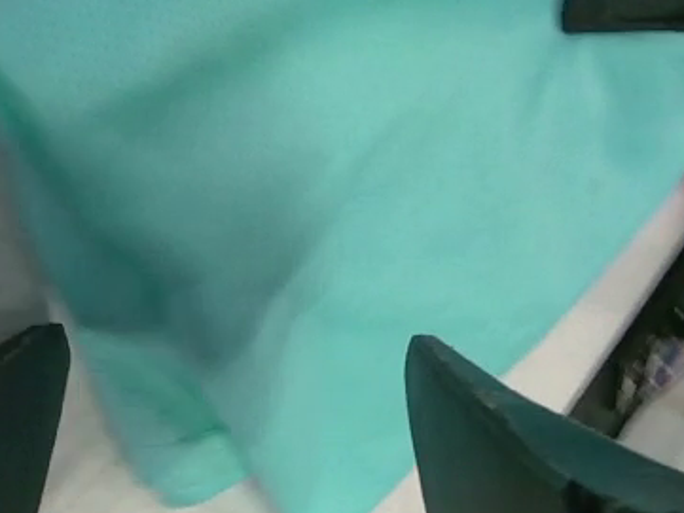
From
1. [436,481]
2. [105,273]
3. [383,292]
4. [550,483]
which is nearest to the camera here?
[550,483]

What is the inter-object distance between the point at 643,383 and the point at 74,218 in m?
0.532

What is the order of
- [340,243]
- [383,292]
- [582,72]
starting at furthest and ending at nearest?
[582,72]
[383,292]
[340,243]

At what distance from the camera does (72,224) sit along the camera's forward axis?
13.7 cm

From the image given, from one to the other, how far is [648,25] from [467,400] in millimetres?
156

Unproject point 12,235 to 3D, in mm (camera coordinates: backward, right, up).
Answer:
(-132, -61, 4)

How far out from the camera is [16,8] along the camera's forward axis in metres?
0.109

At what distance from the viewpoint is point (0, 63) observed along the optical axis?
0.359 ft

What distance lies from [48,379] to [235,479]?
3.23 inches

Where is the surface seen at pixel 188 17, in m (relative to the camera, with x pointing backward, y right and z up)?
(-0.128, -0.027, 0.042)

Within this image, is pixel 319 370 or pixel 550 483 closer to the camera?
pixel 550 483

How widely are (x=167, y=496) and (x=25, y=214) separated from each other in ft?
0.297

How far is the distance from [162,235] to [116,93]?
0.109ft

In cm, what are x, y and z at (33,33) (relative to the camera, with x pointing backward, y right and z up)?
(-11.1, -4.8, 3.5)

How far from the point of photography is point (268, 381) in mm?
188

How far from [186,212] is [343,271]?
0.058 metres

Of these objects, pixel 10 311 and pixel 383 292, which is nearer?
pixel 10 311

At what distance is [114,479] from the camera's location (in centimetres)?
17.8

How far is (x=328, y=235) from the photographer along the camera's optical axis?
0.185 m

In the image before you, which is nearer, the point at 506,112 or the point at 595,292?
the point at 506,112

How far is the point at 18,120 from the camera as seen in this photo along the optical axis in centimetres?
11.7

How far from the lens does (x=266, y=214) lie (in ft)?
0.540

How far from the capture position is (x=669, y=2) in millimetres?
214
